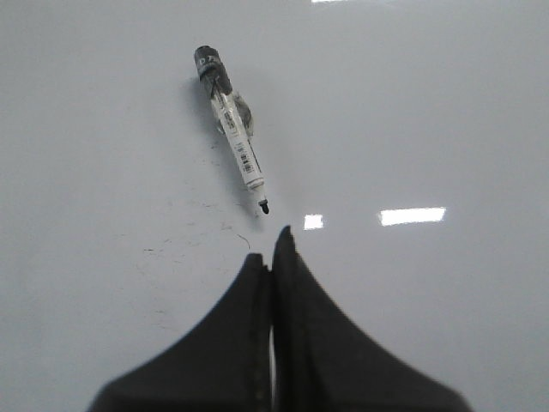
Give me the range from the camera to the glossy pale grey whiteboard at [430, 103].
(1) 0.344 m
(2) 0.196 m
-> 1
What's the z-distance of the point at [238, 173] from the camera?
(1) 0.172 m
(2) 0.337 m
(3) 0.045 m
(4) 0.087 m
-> 2
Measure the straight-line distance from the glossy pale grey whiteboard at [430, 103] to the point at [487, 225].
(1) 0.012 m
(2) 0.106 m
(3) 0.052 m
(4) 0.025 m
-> 2
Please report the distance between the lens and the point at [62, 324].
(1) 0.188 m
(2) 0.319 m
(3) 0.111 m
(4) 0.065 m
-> 2
